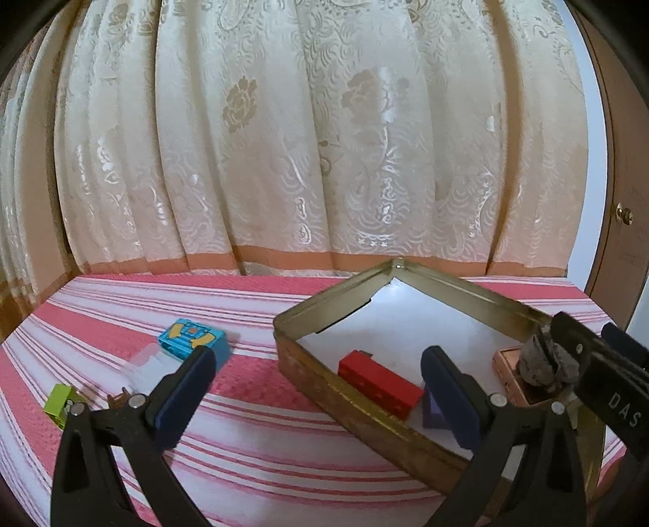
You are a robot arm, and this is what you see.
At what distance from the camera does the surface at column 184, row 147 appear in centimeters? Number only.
27.5

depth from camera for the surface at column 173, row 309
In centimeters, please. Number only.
30.2

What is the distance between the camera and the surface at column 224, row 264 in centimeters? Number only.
38.2

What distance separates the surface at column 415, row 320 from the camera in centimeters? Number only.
26.2

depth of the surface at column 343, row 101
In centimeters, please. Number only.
26.5

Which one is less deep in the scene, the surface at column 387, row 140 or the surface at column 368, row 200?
surface at column 387, row 140

